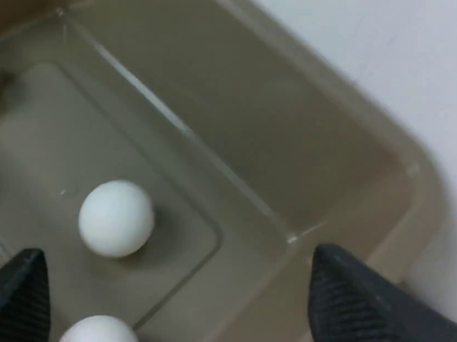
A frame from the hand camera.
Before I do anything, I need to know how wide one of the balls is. 4.3 centimeters
